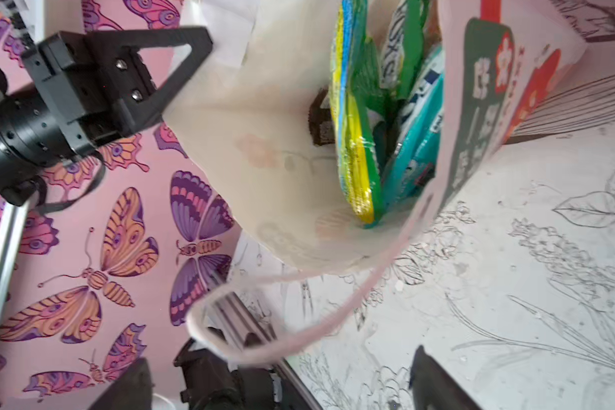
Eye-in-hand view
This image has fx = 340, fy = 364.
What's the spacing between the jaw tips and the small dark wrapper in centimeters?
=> 26.5
